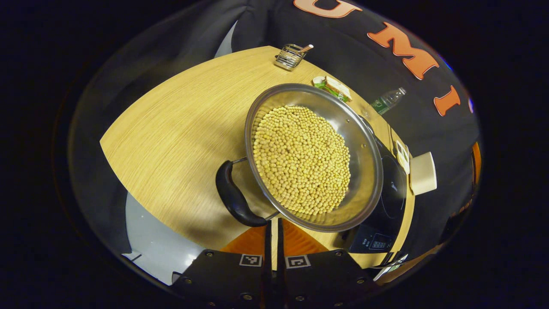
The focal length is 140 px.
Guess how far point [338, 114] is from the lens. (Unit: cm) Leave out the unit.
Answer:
26
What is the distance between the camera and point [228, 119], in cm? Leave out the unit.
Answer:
21
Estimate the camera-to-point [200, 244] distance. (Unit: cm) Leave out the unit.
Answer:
13
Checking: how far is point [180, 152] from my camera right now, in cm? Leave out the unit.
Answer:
16
